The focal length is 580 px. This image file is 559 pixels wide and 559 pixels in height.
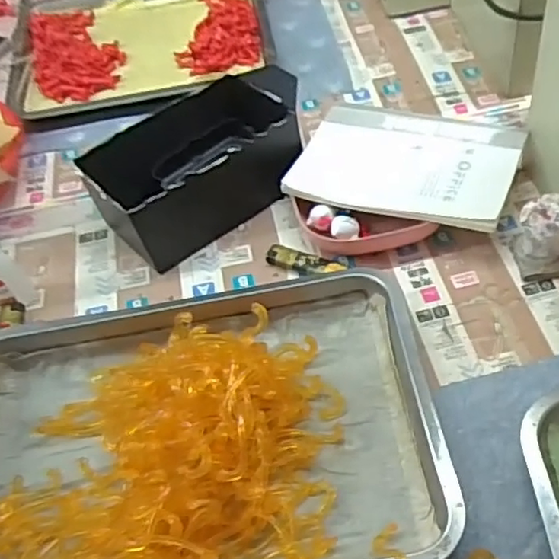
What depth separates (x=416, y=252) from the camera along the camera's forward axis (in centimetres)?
53.3

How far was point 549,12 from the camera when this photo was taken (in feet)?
1.62

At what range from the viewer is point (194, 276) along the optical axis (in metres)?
0.57

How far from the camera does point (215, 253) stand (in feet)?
1.92

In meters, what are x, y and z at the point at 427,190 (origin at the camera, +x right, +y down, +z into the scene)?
(0.133, -0.072, 0.528)

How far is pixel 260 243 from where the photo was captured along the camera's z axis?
58.3cm

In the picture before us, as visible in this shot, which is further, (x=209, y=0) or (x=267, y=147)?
(x=209, y=0)

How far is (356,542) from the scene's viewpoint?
1.132ft

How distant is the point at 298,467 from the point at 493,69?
52.5cm

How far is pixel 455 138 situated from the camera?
562mm

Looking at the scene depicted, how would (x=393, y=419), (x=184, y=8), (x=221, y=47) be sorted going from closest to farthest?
(x=393, y=419) → (x=221, y=47) → (x=184, y=8)

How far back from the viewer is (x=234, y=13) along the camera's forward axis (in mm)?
829

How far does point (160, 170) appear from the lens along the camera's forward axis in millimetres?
622

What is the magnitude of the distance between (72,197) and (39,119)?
4.13 inches

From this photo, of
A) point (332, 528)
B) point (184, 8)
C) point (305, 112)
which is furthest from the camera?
point (184, 8)

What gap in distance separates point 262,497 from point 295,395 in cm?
9.1

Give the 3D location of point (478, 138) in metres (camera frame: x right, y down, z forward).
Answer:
(0.186, -0.123, 0.557)

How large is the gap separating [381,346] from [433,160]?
7.63 inches

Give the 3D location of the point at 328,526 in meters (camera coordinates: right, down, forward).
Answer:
(0.031, 0.163, 0.357)

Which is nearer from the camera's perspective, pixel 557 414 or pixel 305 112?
pixel 557 414

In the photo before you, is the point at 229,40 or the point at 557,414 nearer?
the point at 557,414

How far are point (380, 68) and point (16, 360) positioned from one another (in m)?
0.51

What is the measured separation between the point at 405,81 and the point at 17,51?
49.0cm
